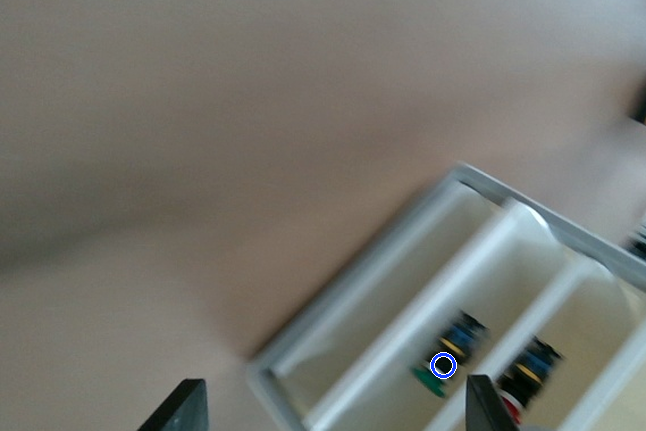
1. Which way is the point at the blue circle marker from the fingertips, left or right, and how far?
right: 7.9 cm
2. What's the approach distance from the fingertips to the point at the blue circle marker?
about 22.5 cm
